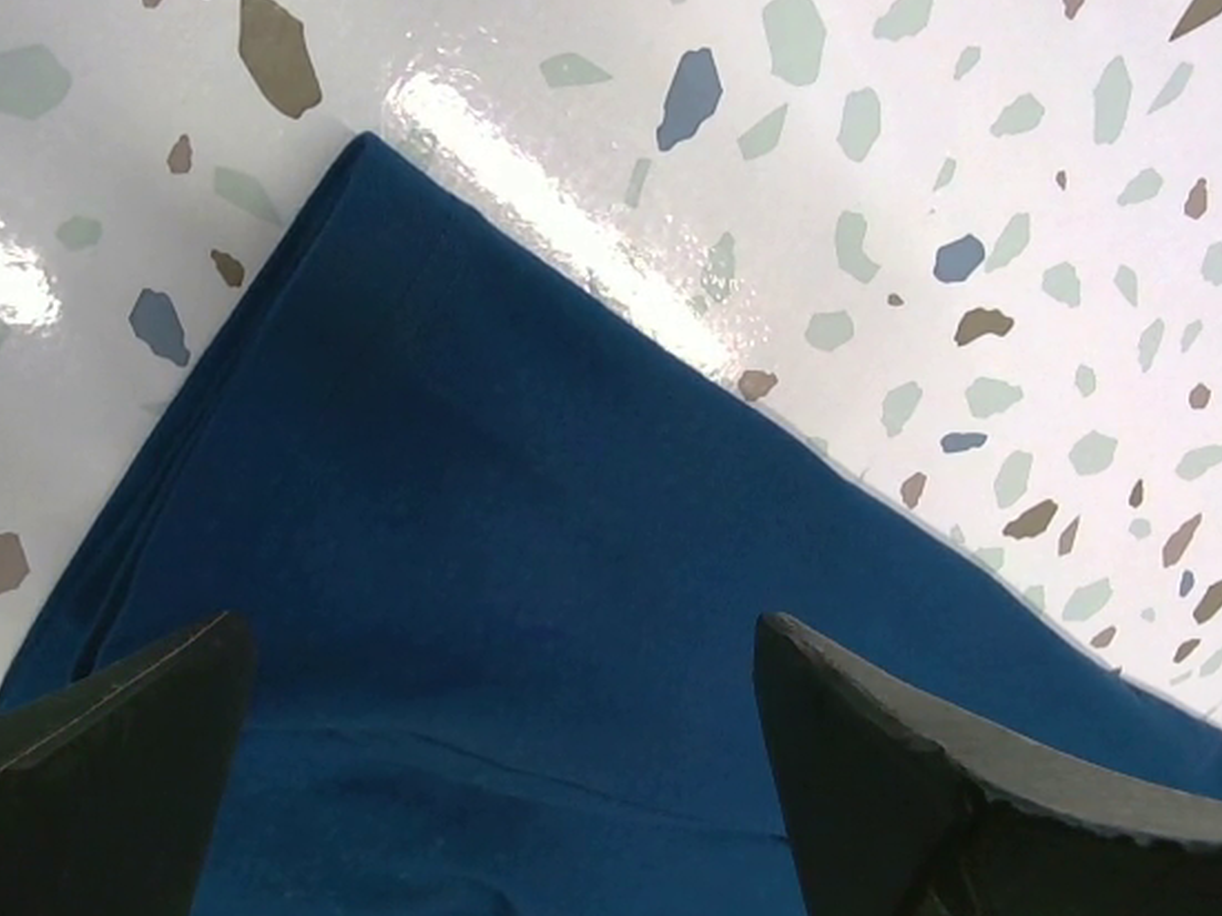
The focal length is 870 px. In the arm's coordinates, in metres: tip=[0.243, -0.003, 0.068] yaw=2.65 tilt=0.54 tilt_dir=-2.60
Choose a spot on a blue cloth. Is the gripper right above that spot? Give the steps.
Blue cloth: at (500, 540)
Where the gripper would land: (433, 502)
Offset right in the picture: about 0.016 m
Offset up in the picture: about -0.012 m
Picture right, in the arm's axes = (cos(yaw), sin(yaw)) = (cos(2.65), sin(2.65)) = (-0.882, 0.472)
Picture up, in the arm's axes = (-sin(yaw), cos(yaw)) = (-0.472, -0.882)
Move = offset right * picture right + offset up * picture up = 0.016 * (-0.882, 0.472) + (-0.012) * (-0.472, -0.882) = (-0.008, 0.018) m
New position = tip + move = (0.243, -0.003) + (-0.008, 0.018) = (0.235, 0.015) m
Distance to move = sqrt((-0.008)^2 + 0.018^2) = 0.01970 m
Lined up (within 0.02 m)? 0.01970 < 0.02, so yes
